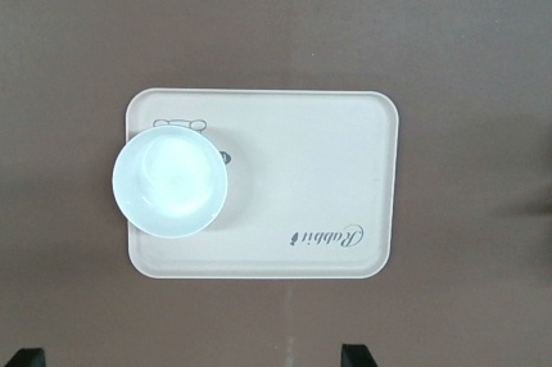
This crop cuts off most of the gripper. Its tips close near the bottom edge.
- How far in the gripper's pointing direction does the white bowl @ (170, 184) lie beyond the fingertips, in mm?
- 390 mm
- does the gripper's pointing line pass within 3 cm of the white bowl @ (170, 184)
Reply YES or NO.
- NO
